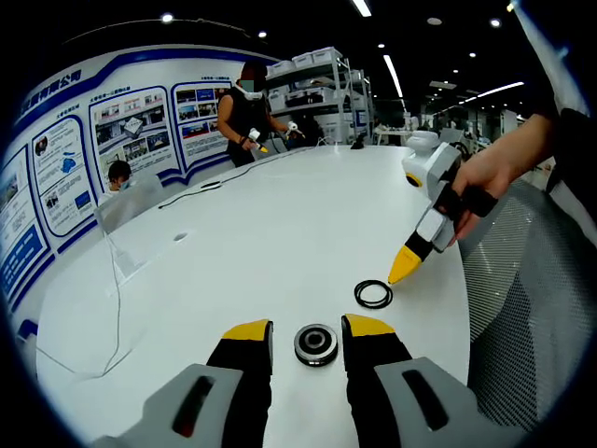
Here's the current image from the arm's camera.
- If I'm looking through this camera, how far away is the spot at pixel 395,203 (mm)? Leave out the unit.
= 458
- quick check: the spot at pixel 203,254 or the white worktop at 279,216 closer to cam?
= spot at pixel 203,254
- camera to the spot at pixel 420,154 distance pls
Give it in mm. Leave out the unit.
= 212
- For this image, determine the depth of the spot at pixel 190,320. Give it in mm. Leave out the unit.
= 219
